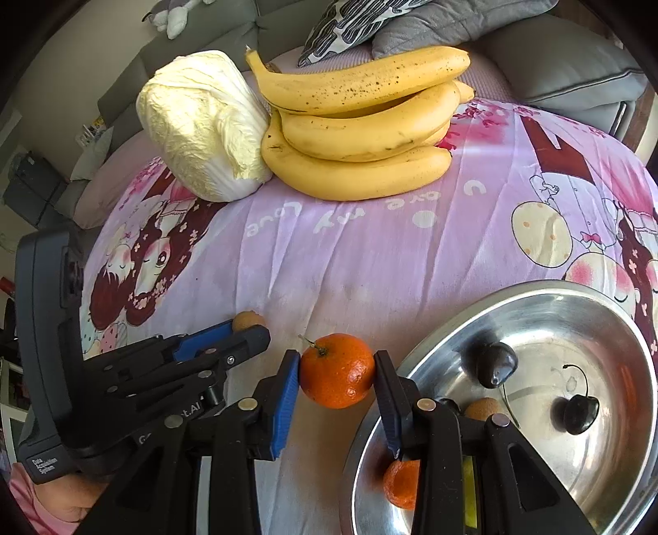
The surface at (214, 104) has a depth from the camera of 13 centimeters.
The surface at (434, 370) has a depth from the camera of 13 centimeters.
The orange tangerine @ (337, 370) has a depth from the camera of 10 centimeters.
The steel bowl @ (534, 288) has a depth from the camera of 11 centimeters.
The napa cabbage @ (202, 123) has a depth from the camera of 14 centimeters.
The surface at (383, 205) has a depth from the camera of 20 centimeters.
